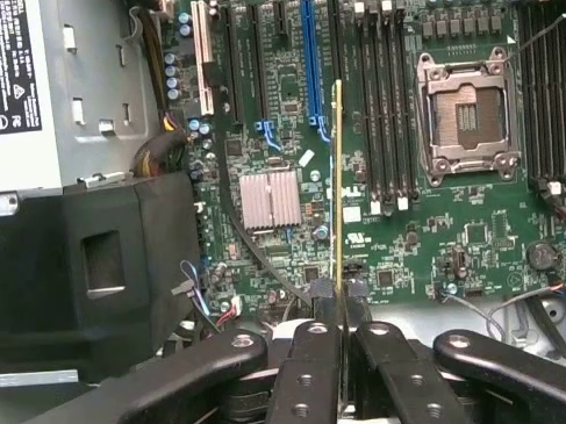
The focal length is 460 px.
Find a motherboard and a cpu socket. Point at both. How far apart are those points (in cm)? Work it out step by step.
Motherboard: pixel (443, 24), depth ~ 34.5 cm
Cpu socket: pixel (466, 108), depth ~ 35.1 cm
Offset across the image ~ 6.6 cm
Depth offset = 35.1 - 34.5 = 0.6 cm
Total distance = sqrt(offset across the image**2 + depth offset**2) = sqrt(6.6**2 + 0.6**2) = 6.6 cm
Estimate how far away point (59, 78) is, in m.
0.23
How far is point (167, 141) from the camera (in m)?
0.30
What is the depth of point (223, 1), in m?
0.35
